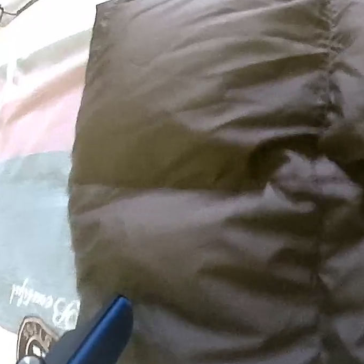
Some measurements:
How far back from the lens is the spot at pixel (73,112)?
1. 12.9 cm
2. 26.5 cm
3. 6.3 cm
2. 26.5 cm
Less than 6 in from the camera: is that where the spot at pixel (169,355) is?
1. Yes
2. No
1. Yes
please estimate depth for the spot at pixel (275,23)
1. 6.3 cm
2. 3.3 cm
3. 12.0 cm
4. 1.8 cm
3. 12.0 cm
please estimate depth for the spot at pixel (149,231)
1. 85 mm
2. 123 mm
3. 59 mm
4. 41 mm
2. 123 mm
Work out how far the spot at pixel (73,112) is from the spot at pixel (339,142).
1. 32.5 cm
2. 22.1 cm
2. 22.1 cm
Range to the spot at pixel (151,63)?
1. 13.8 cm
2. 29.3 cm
1. 13.8 cm
